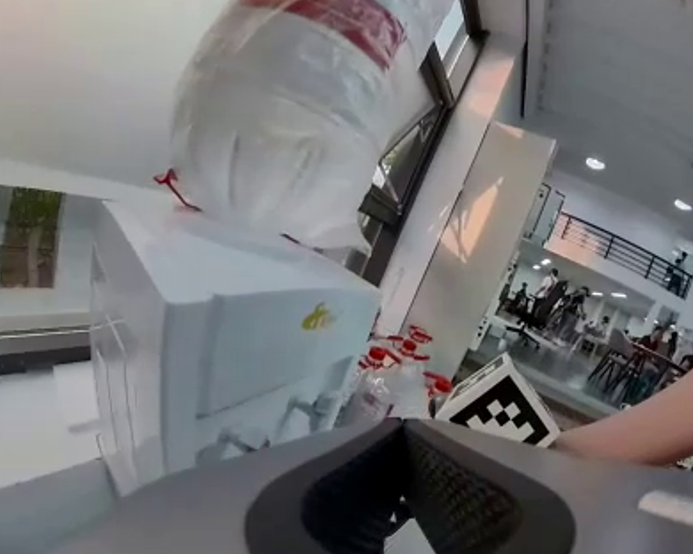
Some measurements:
### Check which of the spot at pixel column 336, row 167 and the spot at pixel column 159, row 247 is farther from the camera. Tell me briefly.
Looks like the spot at pixel column 336, row 167.

### Find the distance between the spot at pixel column 336, row 167 and the spot at pixel column 535, row 123. Report lengths in feet. Round it. Tell me briefly.
Roughly 11 ft.

### Checking: how far is the spot at pixel column 603, row 251 from my camera right now? Report lengths in feet. Round it. Tell me briefly.
12 ft.

### Quick one: how much further out is the spot at pixel column 592, row 253 than the spot at pixel column 375, row 59? Report lengths in feet. Round it. Tell me briefly.
About 12 ft further away.

### Report the depth value at the spot at pixel column 576, row 299. Report lengths in feet. Round it. Tell me briefly.
About 12 ft.

